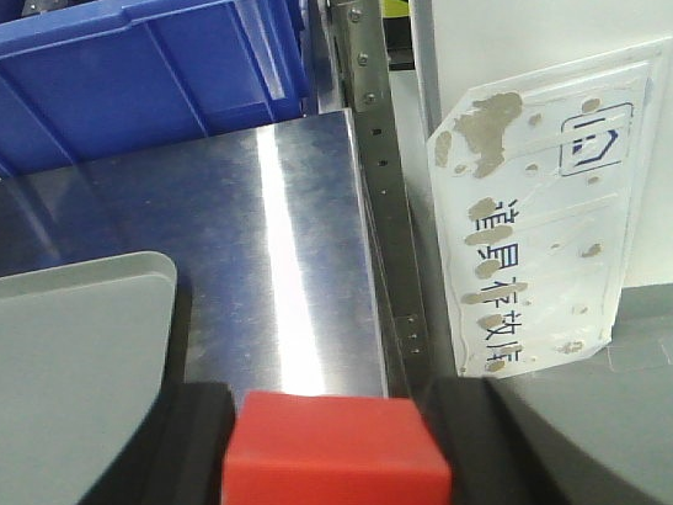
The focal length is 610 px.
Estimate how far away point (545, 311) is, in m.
1.090
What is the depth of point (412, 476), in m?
0.085
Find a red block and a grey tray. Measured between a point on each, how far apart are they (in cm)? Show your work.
Red block: pixel (337, 482), depth: about 8.5 cm
Grey tray: pixel (51, 355), depth: about 42.2 cm
Difference in the image plane: about 19.8 cm
Depth difference = 42.2 - 8.5 = 33.7 cm
Total distance = sqrt(difference in the image plane^2 + depth difference^2) = sqrt(19.8^2 + 33.7^2) = 39.1 cm
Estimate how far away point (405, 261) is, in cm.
90.6
